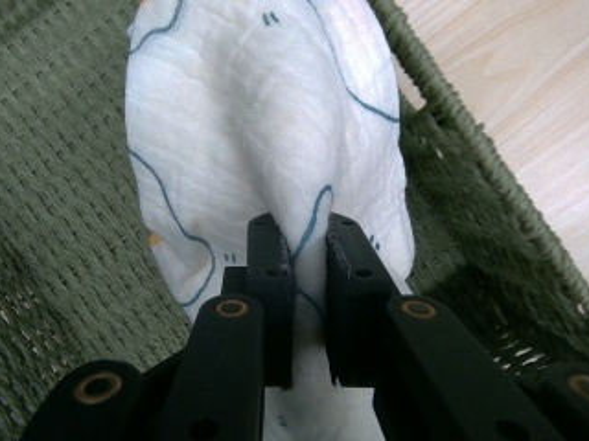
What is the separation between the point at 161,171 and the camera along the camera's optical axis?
0.119 metres

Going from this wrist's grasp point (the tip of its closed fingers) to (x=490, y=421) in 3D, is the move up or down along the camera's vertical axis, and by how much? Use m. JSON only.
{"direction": "down", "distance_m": 0.017}

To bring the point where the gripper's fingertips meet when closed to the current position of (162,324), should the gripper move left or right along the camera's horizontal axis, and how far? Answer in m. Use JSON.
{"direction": "left", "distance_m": 0.093}

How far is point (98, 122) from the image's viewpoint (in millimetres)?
264

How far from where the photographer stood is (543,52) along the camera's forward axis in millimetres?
264

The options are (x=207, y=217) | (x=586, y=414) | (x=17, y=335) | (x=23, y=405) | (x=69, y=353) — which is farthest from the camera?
(x=69, y=353)

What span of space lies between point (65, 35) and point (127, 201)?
121 mm

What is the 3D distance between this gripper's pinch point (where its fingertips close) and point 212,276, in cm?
3.5

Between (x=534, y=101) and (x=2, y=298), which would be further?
(x=534, y=101)

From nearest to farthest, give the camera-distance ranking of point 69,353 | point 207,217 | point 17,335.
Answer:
point 207,217
point 17,335
point 69,353

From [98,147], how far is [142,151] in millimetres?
173

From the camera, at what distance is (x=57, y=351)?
0.831 ft

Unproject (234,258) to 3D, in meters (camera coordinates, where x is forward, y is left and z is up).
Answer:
(0.126, 0.019, -0.012)

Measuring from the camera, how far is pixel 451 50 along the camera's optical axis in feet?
0.862

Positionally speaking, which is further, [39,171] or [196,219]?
[39,171]

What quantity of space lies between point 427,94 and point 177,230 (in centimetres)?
10.8

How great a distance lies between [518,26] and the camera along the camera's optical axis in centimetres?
26.2

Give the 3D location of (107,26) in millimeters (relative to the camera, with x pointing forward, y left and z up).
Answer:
(260, 126, 131)

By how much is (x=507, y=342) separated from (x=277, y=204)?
0.756 feet

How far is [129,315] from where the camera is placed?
27.1cm

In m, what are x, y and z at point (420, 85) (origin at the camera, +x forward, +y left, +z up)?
(0.158, -0.048, 0.052)

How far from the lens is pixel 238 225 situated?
0.384ft

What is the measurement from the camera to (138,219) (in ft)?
0.878

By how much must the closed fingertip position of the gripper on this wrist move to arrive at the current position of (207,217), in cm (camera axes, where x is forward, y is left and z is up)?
(0.5, 2.8, 0.8)

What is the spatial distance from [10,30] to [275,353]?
30.8cm

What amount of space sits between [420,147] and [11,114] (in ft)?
0.887

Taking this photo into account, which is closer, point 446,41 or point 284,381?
point 284,381
